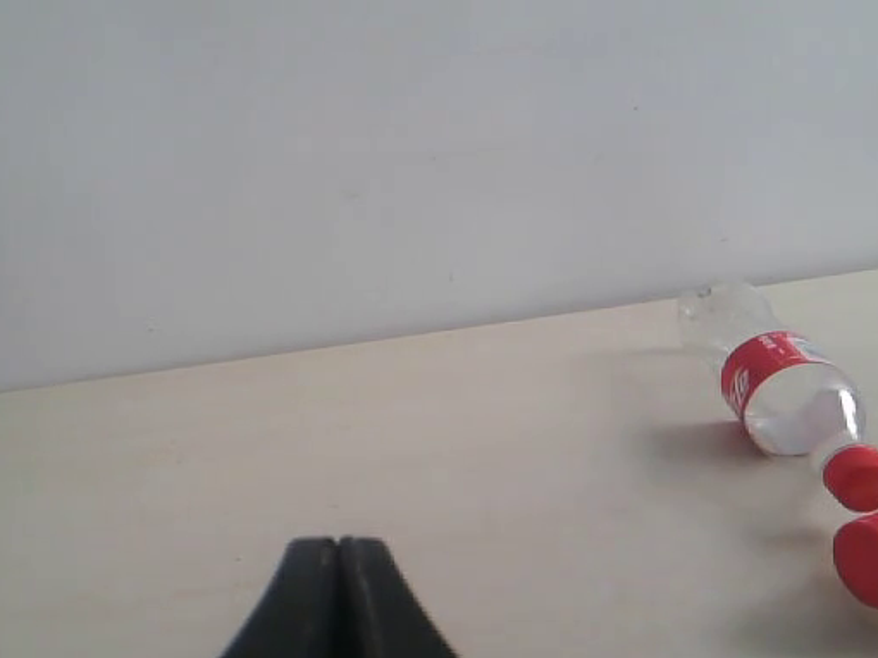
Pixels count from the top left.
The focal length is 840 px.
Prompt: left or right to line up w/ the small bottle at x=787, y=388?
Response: That's right.

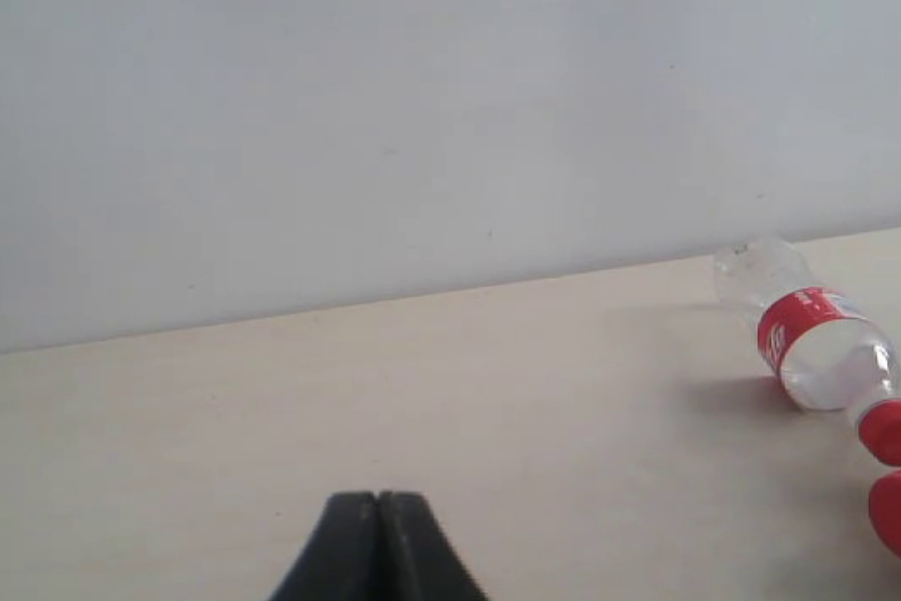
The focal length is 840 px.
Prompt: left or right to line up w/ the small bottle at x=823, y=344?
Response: That's right.

